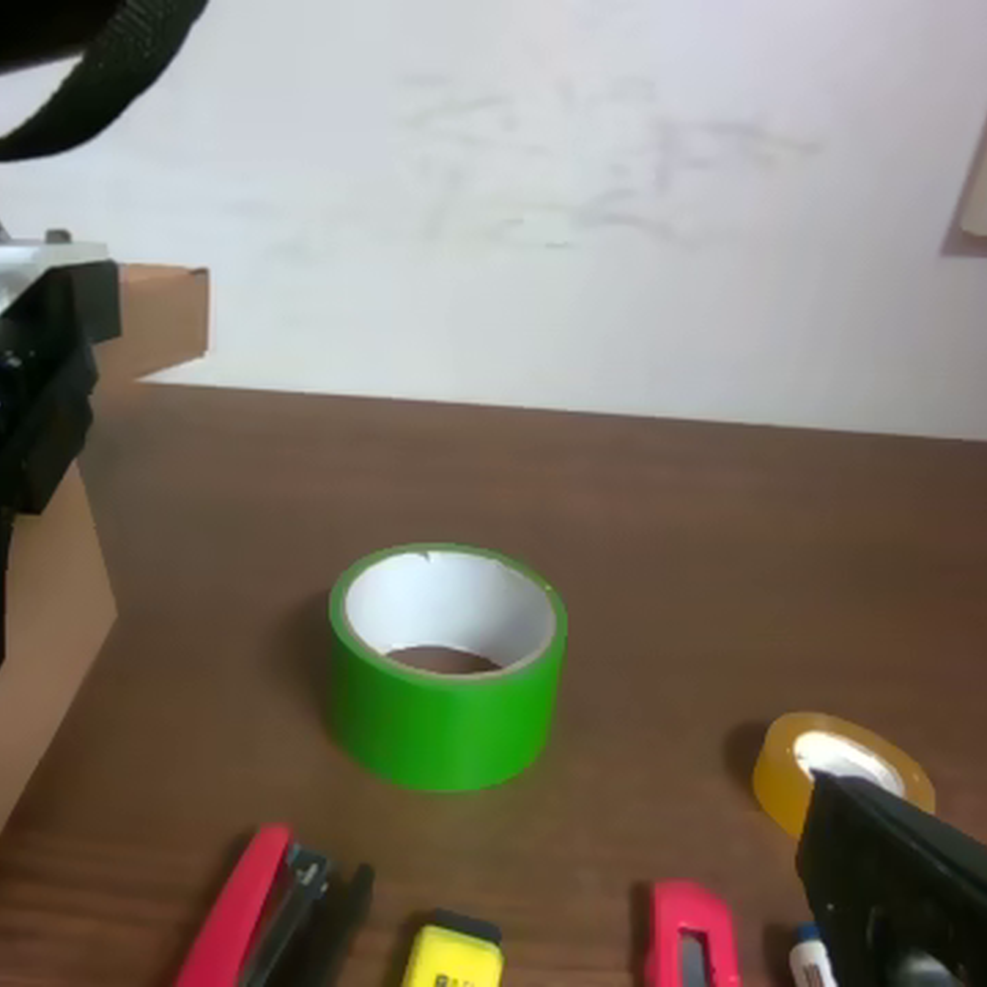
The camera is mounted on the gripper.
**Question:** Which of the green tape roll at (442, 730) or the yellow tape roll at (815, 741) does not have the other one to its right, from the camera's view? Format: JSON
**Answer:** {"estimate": "the yellow tape roll"}

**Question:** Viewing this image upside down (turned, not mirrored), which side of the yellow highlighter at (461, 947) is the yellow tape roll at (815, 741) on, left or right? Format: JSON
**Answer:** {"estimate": "left"}

